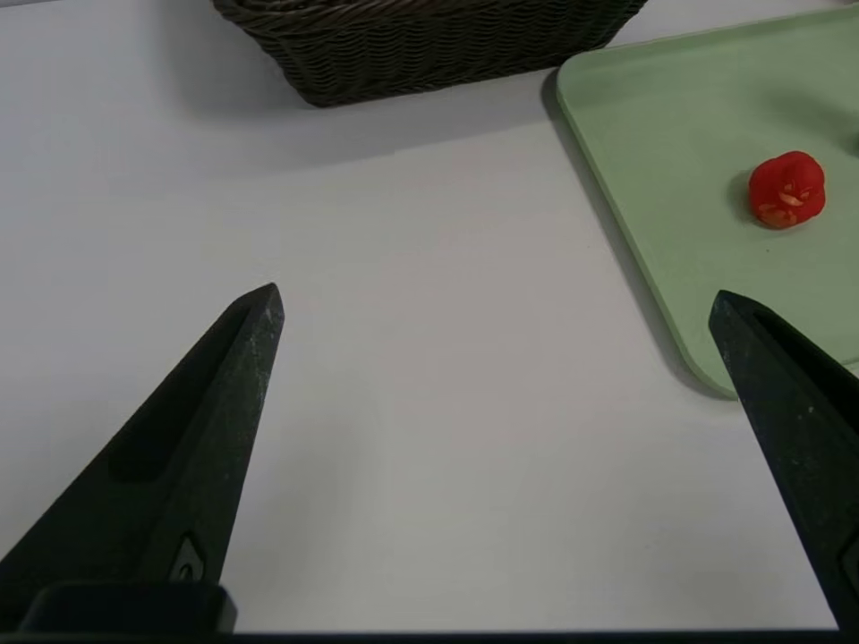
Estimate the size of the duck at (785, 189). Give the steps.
Actual size: about 4.5 cm
Edges: (774, 157), (799, 225)
Size in the image = sqrt((799 - 774)^2 + (225 - 157)^2) = 72 px
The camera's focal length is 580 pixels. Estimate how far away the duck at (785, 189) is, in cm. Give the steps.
Distance = focal length * actual size / size in the image = 580 * 4.5 / 72 = 36.2 cm
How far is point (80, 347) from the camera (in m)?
0.32
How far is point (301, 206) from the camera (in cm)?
36.8
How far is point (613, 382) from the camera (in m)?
0.32
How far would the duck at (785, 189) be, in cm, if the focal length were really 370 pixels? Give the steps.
Distance = focal length * actual size / size in the image = 370 * 4.5 / 72 = 23.1 cm
